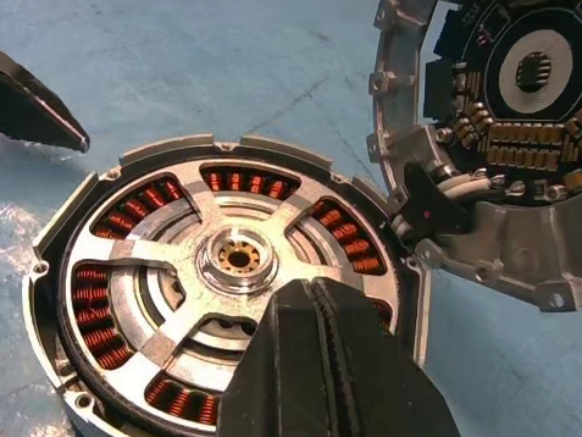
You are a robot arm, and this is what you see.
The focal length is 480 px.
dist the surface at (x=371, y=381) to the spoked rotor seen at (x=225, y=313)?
4.8cm
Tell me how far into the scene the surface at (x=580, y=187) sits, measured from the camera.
9.8cm
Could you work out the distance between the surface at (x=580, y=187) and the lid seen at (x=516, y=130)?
1.9cm
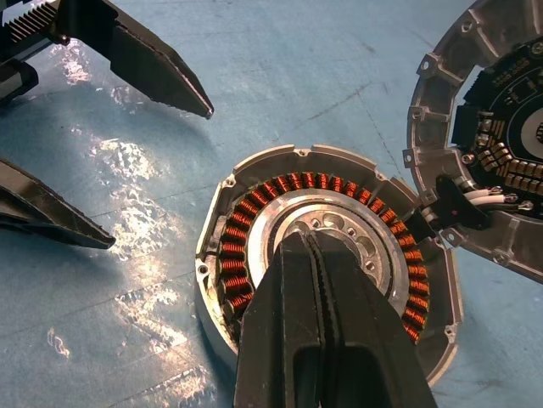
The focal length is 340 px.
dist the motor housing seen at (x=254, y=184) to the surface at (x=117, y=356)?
7.9cm
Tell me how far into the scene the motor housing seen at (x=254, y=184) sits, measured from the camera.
12.5cm
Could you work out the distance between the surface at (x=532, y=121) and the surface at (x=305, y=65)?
15.5cm
